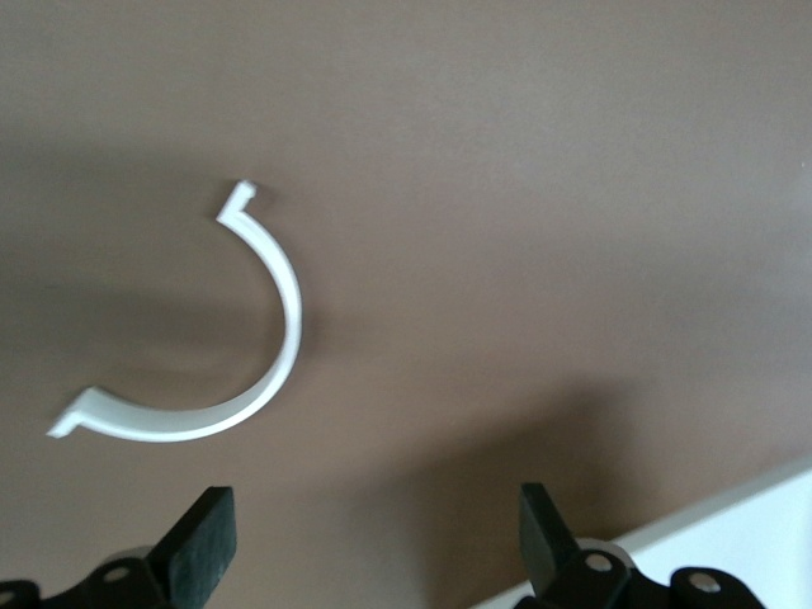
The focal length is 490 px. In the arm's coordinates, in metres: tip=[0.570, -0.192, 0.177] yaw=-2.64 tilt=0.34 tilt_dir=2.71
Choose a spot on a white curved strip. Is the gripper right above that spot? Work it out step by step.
White curved strip: pixel (97, 411)
Going straight down, the gripper lands at: (338, 311)
Error right in the picture ~ -0.156 m
Error up in the picture ~ -0.047 m
Picture right, in the arm's axes = (cos(yaw), sin(yaw)) = (cos(-2.64), sin(-2.64)) = (-0.877, -0.481)
Picture up, in the arm's axes = (-sin(yaw), cos(yaw)) = (0.481, -0.877)
Move = error right * picture right + error up * picture up = -0.156 * (-0.877, -0.481) + (-0.047) * (0.481, -0.877) = (0.114, 0.116) m
New position = tip + move = (0.570, -0.192) + (0.114, 0.116) = (0.684, -0.076) m
Distance to move = sqrt(0.114**2 + 0.116**2) = 0.163 m
Lined up (within 0.02 m)? 0.163 >= 0.02, so no
